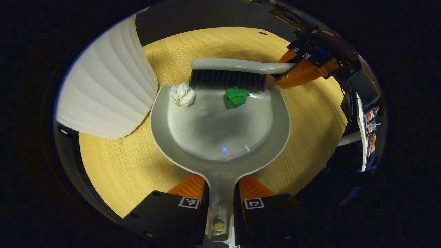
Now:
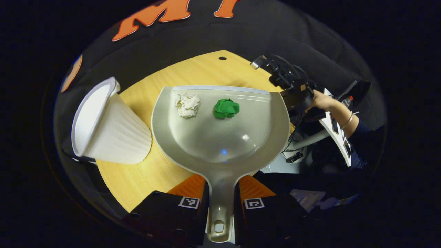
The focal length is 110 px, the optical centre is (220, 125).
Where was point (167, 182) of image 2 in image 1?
hidden
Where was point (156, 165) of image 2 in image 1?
[154, 150]
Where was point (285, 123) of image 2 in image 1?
moved
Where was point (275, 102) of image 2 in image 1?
moved
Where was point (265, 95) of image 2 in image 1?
moved
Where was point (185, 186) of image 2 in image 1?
on the gripper
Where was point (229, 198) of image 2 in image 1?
on the gripper
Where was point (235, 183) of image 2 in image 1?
on the gripper
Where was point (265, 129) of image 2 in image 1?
moved
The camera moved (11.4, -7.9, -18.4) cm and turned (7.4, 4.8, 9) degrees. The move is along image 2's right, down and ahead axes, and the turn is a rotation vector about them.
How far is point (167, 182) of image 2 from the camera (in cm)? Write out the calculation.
In image 1: hidden, so can't triangulate
Estimated depth ≈ 29.8 cm
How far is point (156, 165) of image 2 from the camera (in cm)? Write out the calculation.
In image 1: (154, 150)
Lens distortion: too large to triangulate
Estimated depth ≈ 32.0 cm
